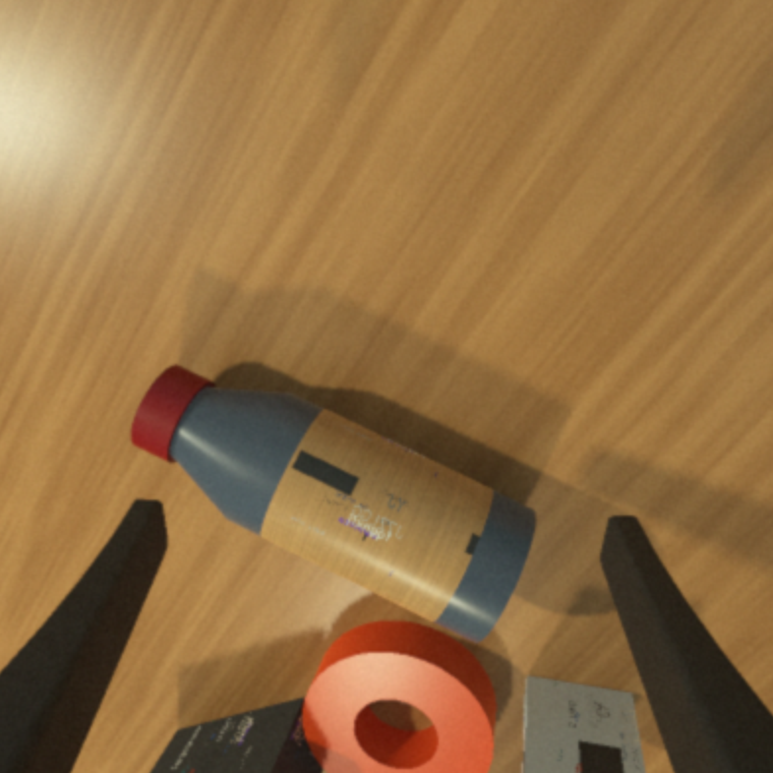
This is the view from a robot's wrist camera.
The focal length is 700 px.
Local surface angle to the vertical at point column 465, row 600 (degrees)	89
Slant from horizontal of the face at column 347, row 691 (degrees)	0
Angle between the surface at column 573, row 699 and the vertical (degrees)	0
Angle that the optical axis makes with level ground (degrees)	69
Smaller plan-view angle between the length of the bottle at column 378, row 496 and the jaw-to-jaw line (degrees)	21
